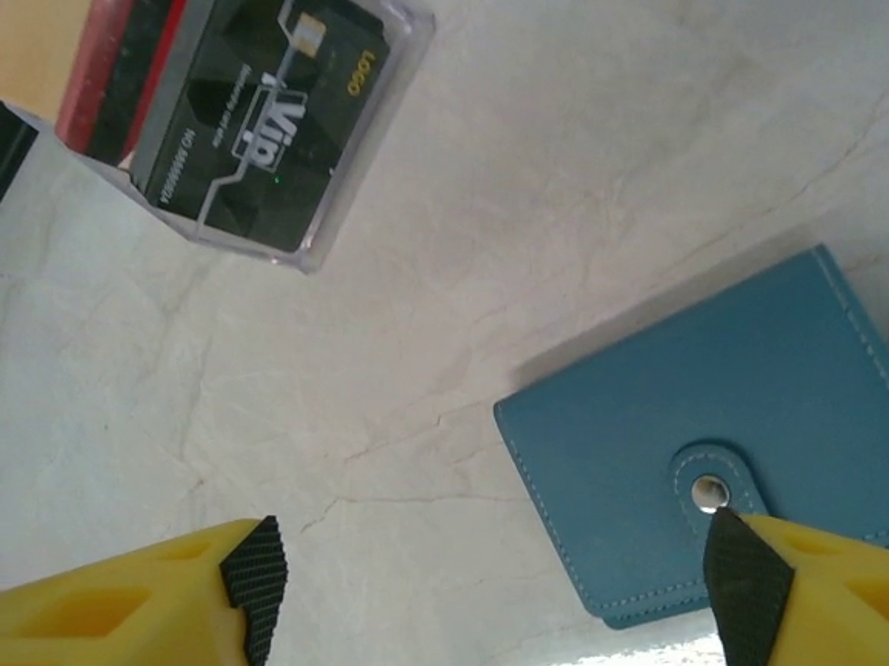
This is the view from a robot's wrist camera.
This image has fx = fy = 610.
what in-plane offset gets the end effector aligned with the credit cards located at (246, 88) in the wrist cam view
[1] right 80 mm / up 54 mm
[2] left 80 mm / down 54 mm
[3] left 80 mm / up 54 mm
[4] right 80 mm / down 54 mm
[3] left 80 mm / up 54 mm
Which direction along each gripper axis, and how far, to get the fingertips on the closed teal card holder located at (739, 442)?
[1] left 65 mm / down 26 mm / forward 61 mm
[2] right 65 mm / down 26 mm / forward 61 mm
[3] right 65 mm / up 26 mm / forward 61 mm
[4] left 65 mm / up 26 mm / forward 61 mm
[2] right 65 mm / down 26 mm / forward 61 mm
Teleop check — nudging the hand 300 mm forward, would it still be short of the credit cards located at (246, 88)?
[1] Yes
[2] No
[2] No
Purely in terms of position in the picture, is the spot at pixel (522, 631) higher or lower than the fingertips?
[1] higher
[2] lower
[2] lower
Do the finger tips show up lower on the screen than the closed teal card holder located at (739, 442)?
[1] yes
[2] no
[1] yes
